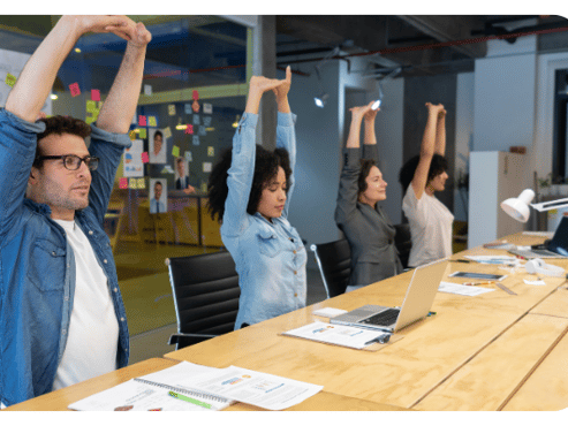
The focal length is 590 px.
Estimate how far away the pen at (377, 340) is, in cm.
191.3
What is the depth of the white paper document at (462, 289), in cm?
285.9
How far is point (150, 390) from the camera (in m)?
1.36
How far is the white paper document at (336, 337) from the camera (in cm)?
198.2
